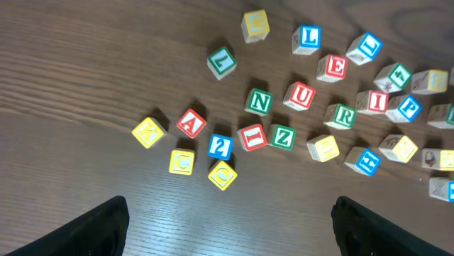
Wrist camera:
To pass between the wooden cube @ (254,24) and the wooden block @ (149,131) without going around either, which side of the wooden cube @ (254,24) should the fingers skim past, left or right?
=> left
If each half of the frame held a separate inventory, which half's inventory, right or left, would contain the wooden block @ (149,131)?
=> left
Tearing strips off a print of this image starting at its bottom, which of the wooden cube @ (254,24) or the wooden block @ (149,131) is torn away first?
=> the wooden block
